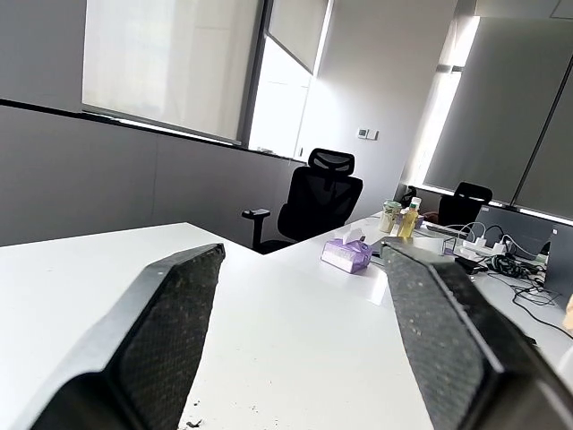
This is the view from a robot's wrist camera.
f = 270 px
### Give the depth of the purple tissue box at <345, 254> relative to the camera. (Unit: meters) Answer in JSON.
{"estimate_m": 0.696}

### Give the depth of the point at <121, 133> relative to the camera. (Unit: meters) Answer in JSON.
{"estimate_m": 1.099}

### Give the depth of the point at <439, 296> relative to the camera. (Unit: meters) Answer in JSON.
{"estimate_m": 0.064}

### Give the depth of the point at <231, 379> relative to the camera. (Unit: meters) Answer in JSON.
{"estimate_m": 0.307}

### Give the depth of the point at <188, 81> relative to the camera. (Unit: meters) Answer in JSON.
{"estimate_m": 1.431}

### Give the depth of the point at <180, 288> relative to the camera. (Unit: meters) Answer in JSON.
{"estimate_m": 0.071}

